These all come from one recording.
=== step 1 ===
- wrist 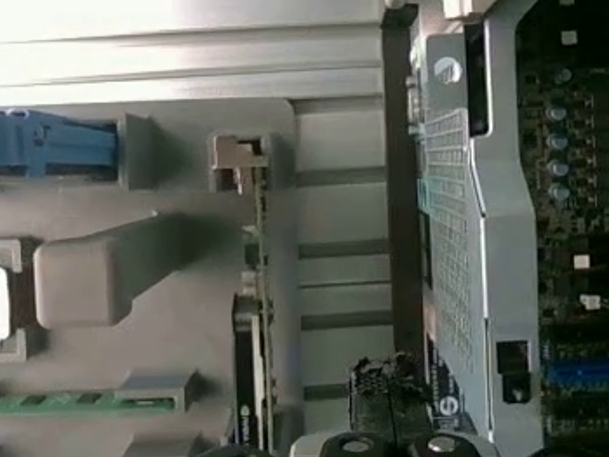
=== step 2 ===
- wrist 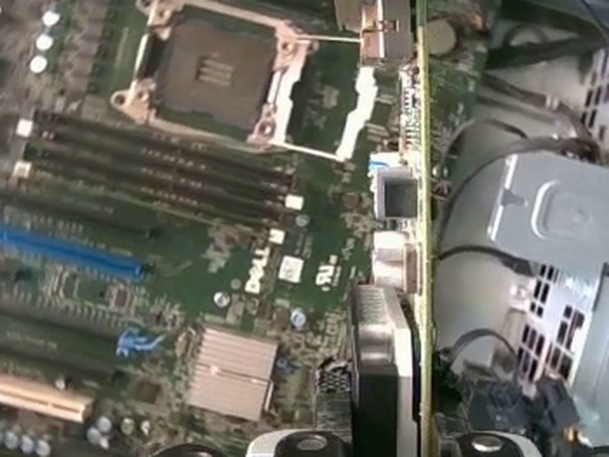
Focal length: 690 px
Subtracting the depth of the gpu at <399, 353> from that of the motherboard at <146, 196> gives 254 mm.
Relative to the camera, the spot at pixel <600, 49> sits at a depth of 372 mm.
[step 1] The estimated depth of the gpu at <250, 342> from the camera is 303 mm.
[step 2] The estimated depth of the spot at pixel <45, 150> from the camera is 382 mm.
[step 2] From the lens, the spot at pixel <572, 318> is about 321 mm away.
